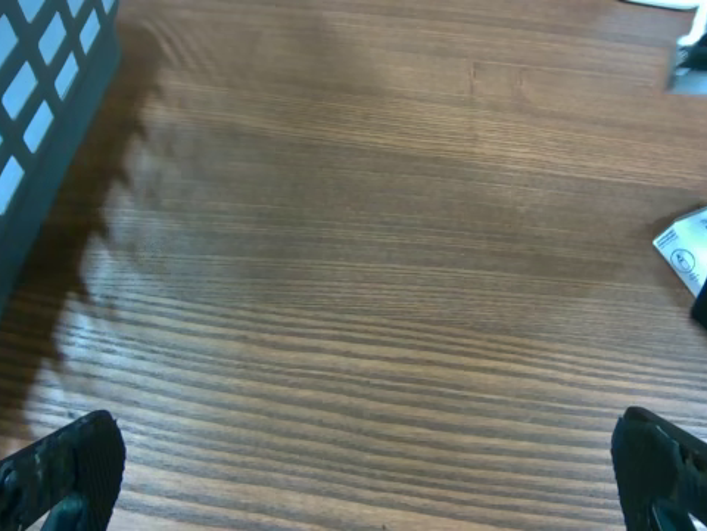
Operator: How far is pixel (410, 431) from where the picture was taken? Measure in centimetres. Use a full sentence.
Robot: The range from the camera to pixel (410, 431) is 23.2 centimetres.
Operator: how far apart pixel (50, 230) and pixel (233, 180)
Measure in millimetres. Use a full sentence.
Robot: Measured point to point, pixel (50, 230) and pixel (233, 180) are 104 millimetres apart.
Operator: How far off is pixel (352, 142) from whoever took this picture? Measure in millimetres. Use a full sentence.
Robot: Seen from the camera, pixel (352, 142) lies at a depth of 317 millimetres.
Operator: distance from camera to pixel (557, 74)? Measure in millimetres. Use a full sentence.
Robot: The range from the camera to pixel (557, 74) is 366 millimetres.
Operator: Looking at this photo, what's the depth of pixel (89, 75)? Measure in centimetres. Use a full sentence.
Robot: From where the picture was taken, pixel (89, 75) is about 28.0 centimetres away.
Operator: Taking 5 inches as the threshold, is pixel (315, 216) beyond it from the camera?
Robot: yes
